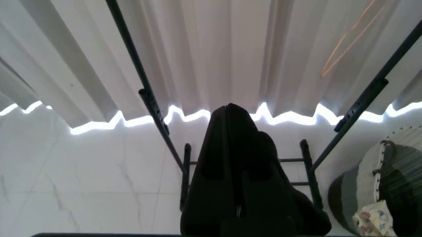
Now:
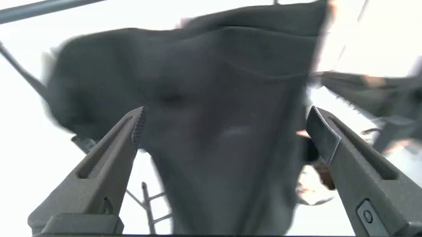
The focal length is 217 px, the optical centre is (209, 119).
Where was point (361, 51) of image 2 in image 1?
out of view
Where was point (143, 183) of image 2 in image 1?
[187, 143]
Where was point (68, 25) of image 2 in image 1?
out of view
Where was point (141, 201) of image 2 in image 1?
[180, 161]
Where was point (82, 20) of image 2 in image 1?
out of view
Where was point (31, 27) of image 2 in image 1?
out of view
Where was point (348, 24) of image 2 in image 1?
out of view
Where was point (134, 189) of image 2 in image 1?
[177, 148]
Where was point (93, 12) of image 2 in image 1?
out of view
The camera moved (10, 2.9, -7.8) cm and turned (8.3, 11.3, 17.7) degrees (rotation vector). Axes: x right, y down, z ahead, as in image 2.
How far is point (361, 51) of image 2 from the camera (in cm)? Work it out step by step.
Same point in image 1: out of view, so can't triangulate
Depth by eye ~ 145.8 cm
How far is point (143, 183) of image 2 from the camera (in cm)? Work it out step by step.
Same point in image 1: (187, 143)
Lens distortion: small
Without the rotation = (187, 143) rotated by (-8.3, -11.3, -17.7) degrees = (156, 190)
Disparity in x = 156 - 143 = 13 px
Pixels from centre = 156 - 209 = -53 px
Depth = (focal length * move right - pixels from centre * move ahead) / disparity = (217 * 10 - (-53) * (-7.8)) / 13 = (2170 - 413.4) / 13 = 1756.6 / 13 = 135.1 cm
